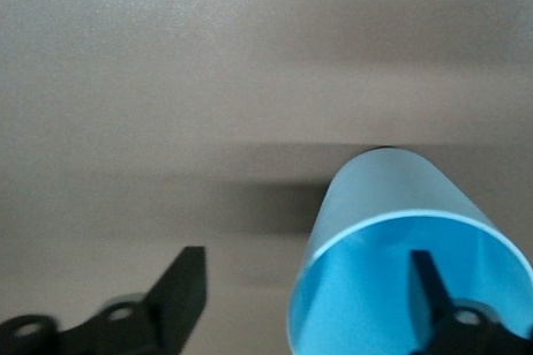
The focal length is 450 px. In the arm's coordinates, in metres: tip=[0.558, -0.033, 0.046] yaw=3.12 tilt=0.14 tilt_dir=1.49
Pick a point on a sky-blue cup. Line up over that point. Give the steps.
Sky-blue cup: at (389, 206)
Where the gripper would land: (306, 282)
Offset right in the picture ≈ 0.027 m
Offset up in the picture ≈ 0.040 m
Picture right, in the arm's axes = (cos(yaw), sin(yaw)) = (cos(3.12), sin(3.12)) = (-1.000, 0.022)
Picture up, in the arm's axes = (-sin(yaw), cos(yaw)) = (-0.022, -1.000)
Move = offset right · picture right + offset up · picture up = 0.027 · (-1.000, 0.022) + 0.040 · (-0.022, -1.000) = (-0.028, -0.039) m
Target = tip + move = (0.558, -0.033) + (-0.028, -0.039) = (0.530, -0.072) m
Distance to move = √((-0.028)² + (-0.039)²) = 0.048 m
Lined up before moving (within 0.02 m)? 0.048 ≥ 0.02, so no
